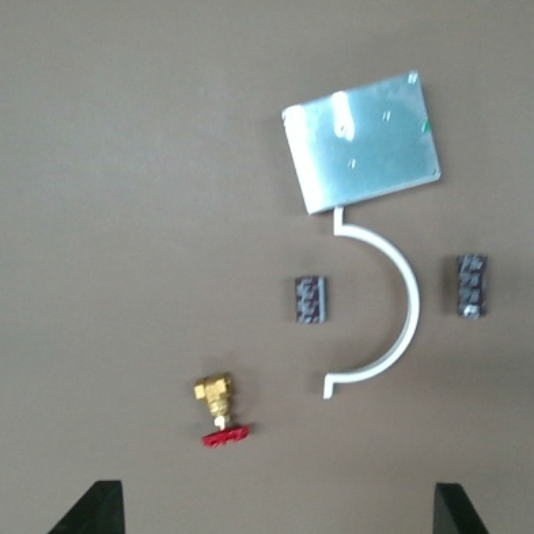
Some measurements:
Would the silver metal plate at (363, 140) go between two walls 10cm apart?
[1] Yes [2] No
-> 2
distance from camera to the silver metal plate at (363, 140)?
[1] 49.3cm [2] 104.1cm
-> 1
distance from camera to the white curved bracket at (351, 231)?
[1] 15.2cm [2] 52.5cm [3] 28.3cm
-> 2
